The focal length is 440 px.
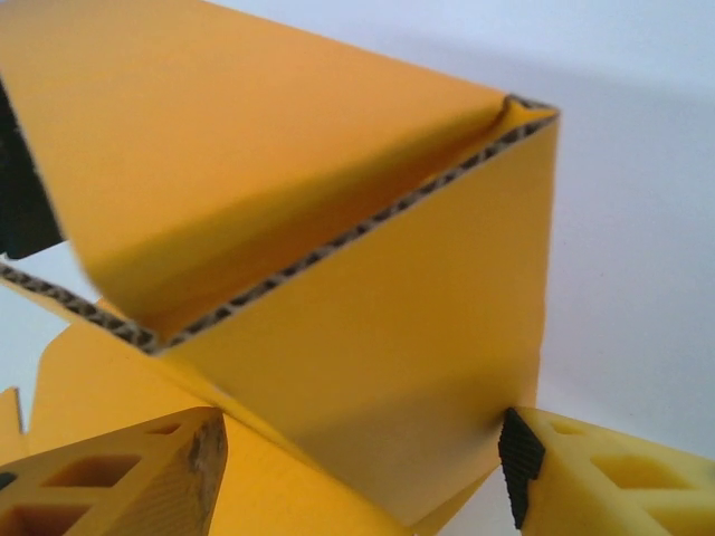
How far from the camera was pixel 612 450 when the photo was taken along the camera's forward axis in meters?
0.070

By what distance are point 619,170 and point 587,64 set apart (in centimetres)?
7.7

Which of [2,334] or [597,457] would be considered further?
[2,334]

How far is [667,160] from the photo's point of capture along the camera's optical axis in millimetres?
217

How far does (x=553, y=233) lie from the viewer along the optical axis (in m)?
0.225

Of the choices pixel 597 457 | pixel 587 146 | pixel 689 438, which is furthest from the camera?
pixel 587 146

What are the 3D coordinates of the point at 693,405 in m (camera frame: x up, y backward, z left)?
(-0.056, -0.176, -0.136)

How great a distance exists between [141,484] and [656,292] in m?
0.215

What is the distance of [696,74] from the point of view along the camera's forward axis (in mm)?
229

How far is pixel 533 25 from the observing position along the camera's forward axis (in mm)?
283

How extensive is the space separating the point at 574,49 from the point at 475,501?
0.260m

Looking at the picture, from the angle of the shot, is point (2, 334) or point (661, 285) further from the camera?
point (2, 334)

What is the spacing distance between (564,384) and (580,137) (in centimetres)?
13.6

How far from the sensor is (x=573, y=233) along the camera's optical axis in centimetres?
22.1

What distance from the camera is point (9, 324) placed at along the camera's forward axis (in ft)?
1.164

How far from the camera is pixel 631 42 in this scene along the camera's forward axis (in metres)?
0.251

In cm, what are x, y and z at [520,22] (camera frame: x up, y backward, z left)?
(16.3, -28.8, -10.7)
